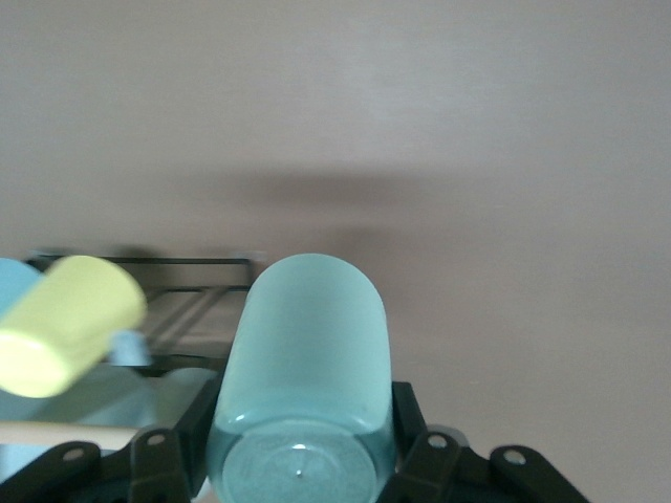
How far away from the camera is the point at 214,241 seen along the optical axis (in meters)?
0.392

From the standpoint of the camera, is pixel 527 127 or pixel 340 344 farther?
pixel 527 127

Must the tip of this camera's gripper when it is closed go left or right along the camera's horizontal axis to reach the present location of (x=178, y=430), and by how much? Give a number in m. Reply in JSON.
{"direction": "left", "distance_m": 0.037}

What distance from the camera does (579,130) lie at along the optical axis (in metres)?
0.342

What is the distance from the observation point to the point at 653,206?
1.169 ft

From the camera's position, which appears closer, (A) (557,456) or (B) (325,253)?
(B) (325,253)

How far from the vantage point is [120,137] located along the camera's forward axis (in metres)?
0.369

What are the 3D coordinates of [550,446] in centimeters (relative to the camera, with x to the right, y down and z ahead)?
(23.1, 21.0, 43.6)

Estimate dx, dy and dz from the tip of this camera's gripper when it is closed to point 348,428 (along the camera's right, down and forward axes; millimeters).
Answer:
(14, -7, -41)

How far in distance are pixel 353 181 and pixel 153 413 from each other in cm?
25.8

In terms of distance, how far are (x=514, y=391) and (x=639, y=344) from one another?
0.418 ft

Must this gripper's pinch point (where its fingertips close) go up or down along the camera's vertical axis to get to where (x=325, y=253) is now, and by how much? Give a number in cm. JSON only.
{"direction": "up", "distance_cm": 6.0}

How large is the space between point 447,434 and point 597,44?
35.1cm

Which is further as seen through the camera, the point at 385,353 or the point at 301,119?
the point at 301,119

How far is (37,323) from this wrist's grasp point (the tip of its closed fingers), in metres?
0.208

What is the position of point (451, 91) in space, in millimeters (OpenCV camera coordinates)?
(95, -136, 340)

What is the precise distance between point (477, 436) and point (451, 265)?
0.200 m

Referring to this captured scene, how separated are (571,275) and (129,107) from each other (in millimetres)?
434

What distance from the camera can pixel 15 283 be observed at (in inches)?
12.04

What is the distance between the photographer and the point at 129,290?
0.322 metres

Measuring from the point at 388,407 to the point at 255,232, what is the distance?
0.276m

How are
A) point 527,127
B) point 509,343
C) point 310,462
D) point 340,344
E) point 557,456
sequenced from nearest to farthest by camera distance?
point 310,462
point 340,344
point 527,127
point 509,343
point 557,456

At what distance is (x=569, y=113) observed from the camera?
13.35 inches

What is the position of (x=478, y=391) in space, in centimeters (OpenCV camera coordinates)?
(14.7, 14.5, 42.2)

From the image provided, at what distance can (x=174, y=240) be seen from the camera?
39.4 centimetres

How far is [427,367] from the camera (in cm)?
41.7

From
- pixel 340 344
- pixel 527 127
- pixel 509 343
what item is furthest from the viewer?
pixel 509 343
